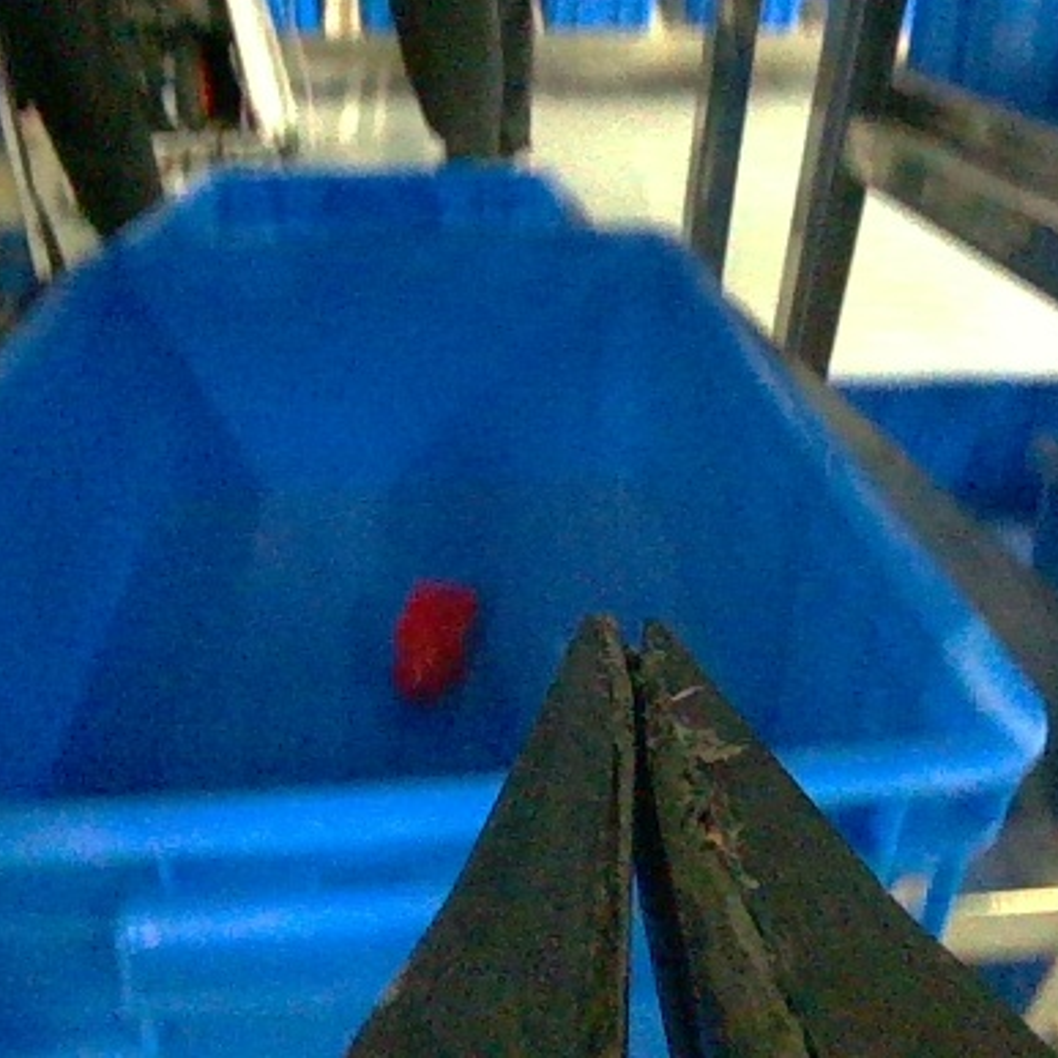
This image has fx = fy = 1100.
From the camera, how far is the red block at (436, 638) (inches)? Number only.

20

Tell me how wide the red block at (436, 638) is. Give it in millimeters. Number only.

38

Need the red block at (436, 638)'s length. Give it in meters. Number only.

0.06

